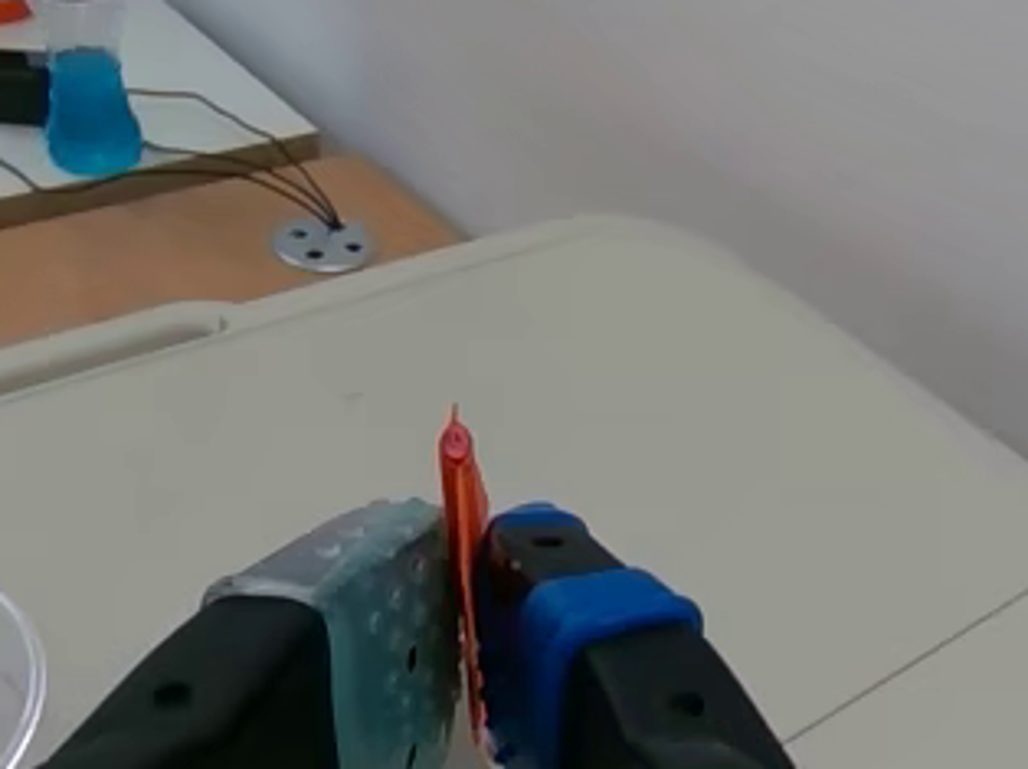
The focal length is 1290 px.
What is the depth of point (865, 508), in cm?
46.3
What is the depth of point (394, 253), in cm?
94.5
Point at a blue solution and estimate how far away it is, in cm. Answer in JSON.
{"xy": [90, 132], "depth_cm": 94.2}
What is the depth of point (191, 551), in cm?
40.1
